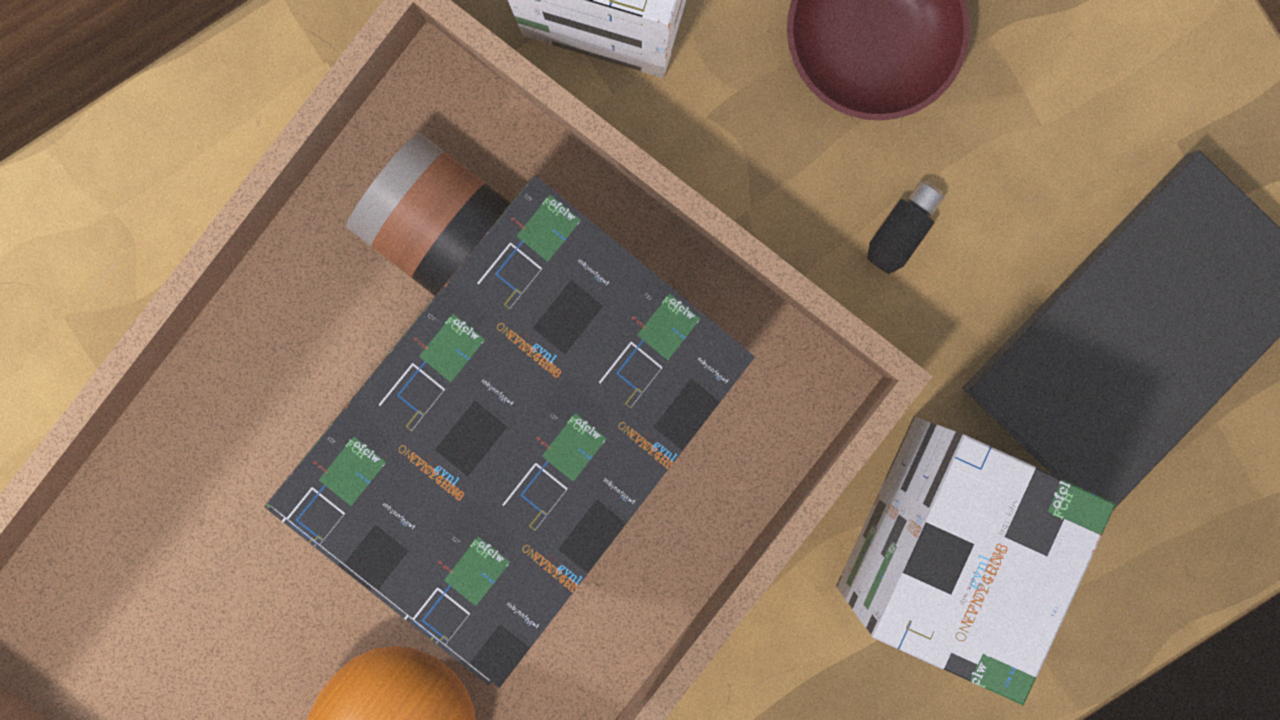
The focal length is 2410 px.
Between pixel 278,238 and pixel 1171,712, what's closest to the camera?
Pixel 278,238

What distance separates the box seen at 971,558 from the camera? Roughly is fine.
Around 978 millimetres

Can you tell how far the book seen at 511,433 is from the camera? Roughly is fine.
Around 1052 millimetres

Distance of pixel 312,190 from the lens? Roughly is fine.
Around 1158 millimetres

